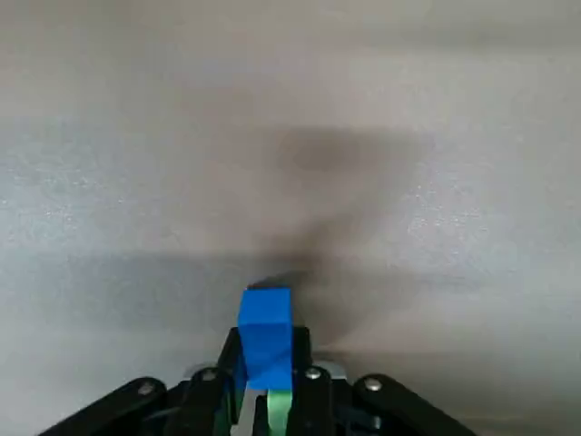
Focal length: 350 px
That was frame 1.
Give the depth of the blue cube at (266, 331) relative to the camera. 12.3 centimetres
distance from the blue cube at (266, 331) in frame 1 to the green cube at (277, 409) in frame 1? 3.9 centimetres
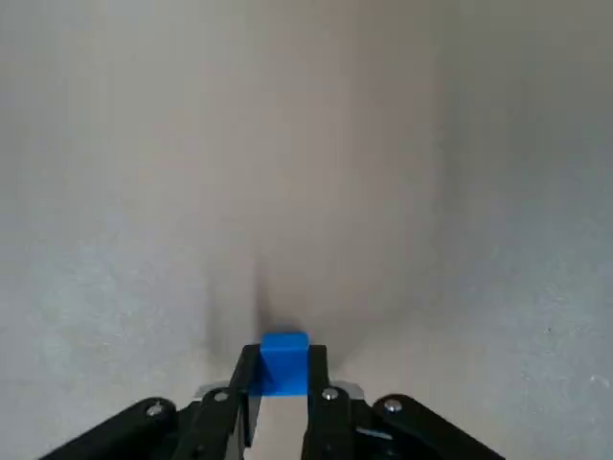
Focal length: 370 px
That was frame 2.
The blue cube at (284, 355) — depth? 14.0 centimetres
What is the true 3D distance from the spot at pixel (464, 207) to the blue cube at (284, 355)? 10.4 centimetres
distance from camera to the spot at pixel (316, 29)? 16.4 centimetres
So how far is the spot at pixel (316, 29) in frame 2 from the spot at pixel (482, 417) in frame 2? 19.4 centimetres
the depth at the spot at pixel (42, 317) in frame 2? 16.4 centimetres
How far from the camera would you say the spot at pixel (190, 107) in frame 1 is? 11.3 centimetres
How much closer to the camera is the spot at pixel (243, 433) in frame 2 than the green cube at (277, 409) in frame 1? 2.2 centimetres
